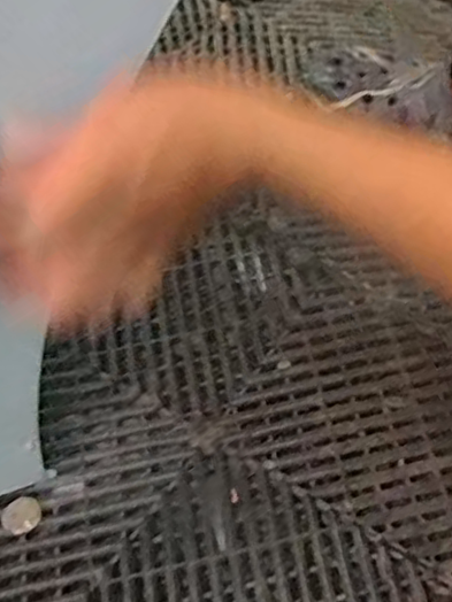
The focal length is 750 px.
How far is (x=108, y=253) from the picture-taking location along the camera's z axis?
358 mm

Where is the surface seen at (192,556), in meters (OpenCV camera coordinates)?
(-0.020, 0.160, 0.473)

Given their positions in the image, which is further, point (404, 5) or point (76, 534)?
point (404, 5)

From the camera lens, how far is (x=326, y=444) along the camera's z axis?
50.3cm

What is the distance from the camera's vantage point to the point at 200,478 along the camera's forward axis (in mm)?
503

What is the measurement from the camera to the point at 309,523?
1.557 feet

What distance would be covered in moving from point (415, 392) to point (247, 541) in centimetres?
15.5

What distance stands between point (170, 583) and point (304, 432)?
0.128 meters

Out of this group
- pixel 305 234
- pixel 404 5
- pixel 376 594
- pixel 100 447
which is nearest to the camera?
pixel 376 594

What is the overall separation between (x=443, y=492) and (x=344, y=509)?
2.57 inches

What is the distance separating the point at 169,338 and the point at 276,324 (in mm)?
80

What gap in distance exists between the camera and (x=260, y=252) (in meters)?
0.590

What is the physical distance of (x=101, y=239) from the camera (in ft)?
1.158

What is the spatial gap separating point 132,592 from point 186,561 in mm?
36

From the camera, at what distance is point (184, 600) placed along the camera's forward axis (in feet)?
1.501

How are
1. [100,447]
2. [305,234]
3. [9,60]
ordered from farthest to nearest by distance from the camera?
1. [9,60]
2. [305,234]
3. [100,447]

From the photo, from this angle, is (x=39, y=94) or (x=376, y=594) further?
(x=39, y=94)

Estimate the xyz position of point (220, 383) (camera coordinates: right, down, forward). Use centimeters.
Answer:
(-0.3, 5.9, 54.4)

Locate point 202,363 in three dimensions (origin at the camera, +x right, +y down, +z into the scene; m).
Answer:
(-0.015, 0.046, 0.554)

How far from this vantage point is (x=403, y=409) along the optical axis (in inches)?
20.12

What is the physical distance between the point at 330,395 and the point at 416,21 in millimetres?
435

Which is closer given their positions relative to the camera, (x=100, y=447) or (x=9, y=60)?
(x=100, y=447)

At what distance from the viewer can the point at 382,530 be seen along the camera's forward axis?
46.6 centimetres
